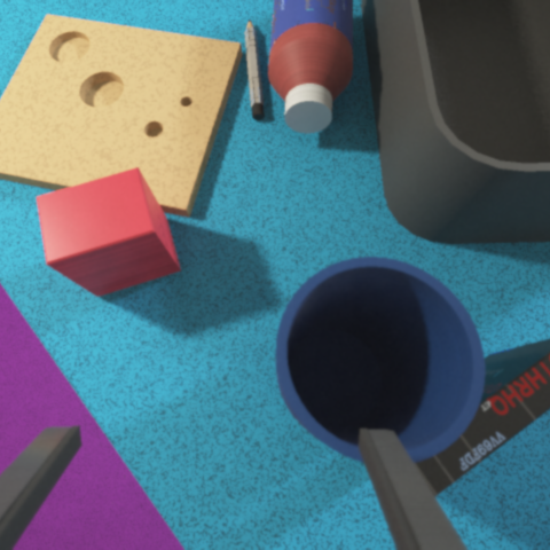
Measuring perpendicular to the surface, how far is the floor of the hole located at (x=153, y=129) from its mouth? 0.8 cm
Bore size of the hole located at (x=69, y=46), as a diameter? 3.2 cm
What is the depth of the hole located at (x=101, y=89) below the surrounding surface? 0.9 cm
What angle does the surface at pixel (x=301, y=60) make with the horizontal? 37 degrees
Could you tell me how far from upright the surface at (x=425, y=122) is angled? 0 degrees
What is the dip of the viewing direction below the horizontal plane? 71 degrees
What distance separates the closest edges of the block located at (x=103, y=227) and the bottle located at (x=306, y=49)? 9.7 cm
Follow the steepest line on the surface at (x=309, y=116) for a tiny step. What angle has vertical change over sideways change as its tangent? 90 degrees
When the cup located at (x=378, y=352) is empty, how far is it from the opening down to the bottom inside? 10.4 cm
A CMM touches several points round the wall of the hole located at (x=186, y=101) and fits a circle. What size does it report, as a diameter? 0.9 cm
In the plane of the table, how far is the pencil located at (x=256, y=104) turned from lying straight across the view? 85 degrees
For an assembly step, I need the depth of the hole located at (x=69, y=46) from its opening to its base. 0.6 cm
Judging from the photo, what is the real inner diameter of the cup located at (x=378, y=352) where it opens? 6.0 cm
